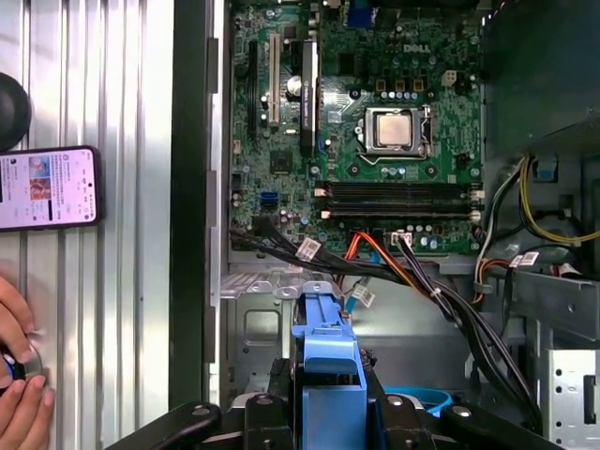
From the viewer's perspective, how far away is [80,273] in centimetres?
37.5

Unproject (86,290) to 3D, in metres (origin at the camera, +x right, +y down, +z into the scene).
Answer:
(-0.216, 0.061, 0.375)

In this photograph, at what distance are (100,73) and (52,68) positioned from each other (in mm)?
51

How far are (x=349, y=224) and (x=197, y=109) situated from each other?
193 millimetres

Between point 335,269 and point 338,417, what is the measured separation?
0.18m

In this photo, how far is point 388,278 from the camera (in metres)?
0.31

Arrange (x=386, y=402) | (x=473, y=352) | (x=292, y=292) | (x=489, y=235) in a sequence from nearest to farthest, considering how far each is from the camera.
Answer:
(x=386, y=402)
(x=292, y=292)
(x=473, y=352)
(x=489, y=235)

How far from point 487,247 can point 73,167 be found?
16.10 inches

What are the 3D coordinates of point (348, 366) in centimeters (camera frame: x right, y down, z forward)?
(1.7, 4.7, 12.8)

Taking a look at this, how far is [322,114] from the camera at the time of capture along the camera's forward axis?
360 mm

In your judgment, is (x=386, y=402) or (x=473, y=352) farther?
(x=473, y=352)

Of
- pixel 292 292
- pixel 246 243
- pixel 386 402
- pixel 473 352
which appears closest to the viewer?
pixel 386 402

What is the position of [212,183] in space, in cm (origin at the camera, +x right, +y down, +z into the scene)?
(-4.8, -2.6, 20.8)

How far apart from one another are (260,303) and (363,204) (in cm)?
14.1

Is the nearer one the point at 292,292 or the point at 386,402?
the point at 386,402

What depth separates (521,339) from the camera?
363mm

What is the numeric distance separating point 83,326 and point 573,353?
0.41 m

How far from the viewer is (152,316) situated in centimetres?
37.5

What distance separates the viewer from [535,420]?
0.773 feet

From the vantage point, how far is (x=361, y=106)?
361 millimetres

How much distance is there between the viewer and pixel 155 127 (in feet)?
1.24

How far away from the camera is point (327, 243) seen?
356 mm

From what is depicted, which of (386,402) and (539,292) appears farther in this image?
(539,292)
